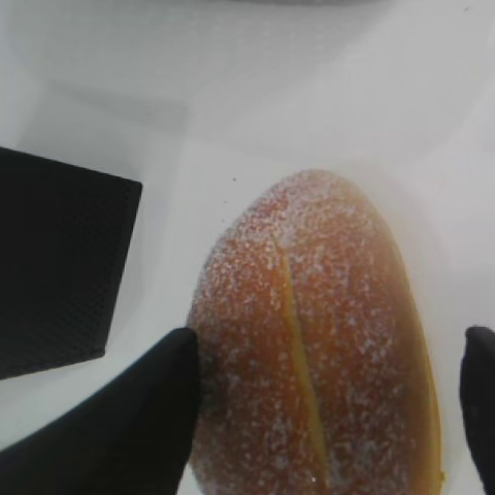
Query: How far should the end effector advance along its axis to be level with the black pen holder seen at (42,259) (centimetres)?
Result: 5.4
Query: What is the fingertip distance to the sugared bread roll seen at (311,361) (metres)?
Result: 0.016
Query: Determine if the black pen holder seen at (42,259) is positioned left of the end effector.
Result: yes
